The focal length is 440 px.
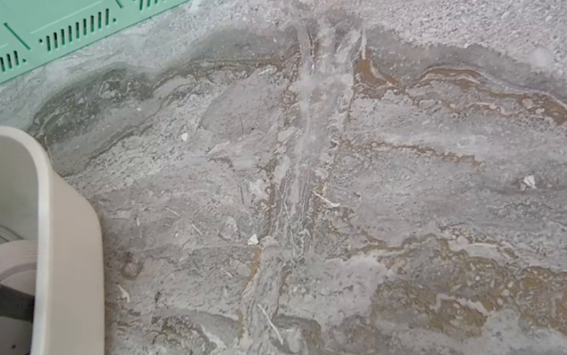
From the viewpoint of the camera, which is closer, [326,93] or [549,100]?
[549,100]

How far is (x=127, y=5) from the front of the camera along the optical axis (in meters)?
0.334

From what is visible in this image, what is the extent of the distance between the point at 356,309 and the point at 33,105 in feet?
0.929

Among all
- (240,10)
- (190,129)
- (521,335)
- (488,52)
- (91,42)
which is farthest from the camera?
(91,42)

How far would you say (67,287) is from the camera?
19.8cm

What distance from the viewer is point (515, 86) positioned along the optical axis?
9.63 inches

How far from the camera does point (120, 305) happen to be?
9.67 inches

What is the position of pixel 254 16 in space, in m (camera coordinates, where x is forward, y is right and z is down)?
(0.320, -0.021, -0.106)

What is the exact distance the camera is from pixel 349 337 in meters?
0.207

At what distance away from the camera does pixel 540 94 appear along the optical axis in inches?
9.40

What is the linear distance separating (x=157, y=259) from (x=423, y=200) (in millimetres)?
153

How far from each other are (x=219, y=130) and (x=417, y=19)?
0.461 feet

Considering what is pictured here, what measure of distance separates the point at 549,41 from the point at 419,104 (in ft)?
0.256

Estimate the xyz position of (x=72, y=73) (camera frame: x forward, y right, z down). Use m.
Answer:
(0.342, -0.164, -0.074)

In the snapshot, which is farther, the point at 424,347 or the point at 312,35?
the point at 312,35

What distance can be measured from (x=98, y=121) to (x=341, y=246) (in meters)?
0.196

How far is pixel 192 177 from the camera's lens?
0.272m

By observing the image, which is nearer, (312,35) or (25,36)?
(312,35)

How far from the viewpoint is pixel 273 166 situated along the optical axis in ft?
0.857

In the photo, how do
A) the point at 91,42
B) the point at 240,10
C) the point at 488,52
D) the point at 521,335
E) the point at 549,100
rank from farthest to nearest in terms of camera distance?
the point at 91,42 > the point at 240,10 > the point at 488,52 > the point at 549,100 > the point at 521,335

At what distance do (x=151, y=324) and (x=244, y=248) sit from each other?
0.064 meters

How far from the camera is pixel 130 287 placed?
0.816ft

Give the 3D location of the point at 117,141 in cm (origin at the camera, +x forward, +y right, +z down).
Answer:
(30.0, -11.5, -2.2)
